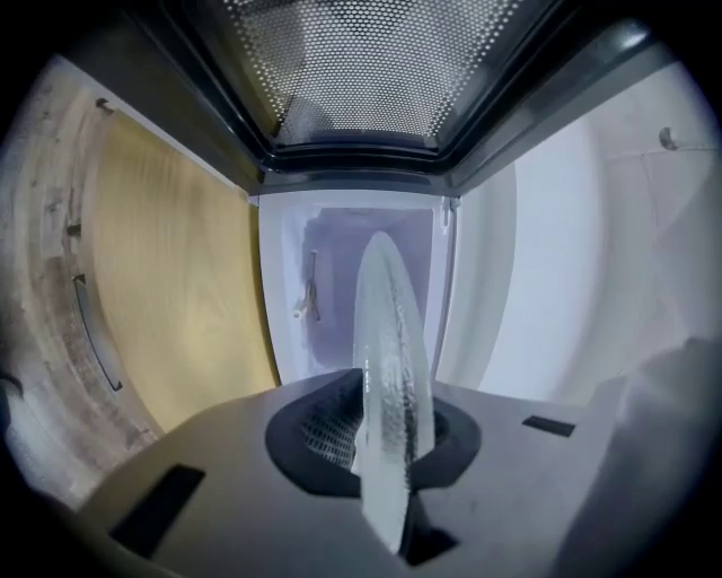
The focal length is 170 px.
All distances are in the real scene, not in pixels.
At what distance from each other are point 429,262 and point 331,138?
0.546 feet

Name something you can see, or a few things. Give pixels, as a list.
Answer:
- plate (389, 360)

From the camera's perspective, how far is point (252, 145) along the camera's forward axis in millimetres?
90

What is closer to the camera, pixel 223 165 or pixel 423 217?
pixel 223 165

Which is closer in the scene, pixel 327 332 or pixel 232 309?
pixel 232 309

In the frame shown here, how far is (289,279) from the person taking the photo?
201 mm

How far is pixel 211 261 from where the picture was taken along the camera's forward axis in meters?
0.124

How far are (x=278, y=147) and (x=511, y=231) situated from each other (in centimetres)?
79.6

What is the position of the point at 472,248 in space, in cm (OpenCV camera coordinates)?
(48.7, -17.2, 67.5)

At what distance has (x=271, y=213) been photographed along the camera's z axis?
174mm

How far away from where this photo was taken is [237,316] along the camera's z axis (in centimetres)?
16.4

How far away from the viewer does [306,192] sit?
0.551 ft

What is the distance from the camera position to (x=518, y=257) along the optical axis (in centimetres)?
53.7

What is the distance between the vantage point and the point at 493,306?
64.4 centimetres

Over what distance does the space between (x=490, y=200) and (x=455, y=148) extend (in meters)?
0.777

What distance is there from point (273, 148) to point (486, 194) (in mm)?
877

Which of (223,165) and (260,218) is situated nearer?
(223,165)

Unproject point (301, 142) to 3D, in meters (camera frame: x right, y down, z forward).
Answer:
(-0.050, -0.119, 0.111)
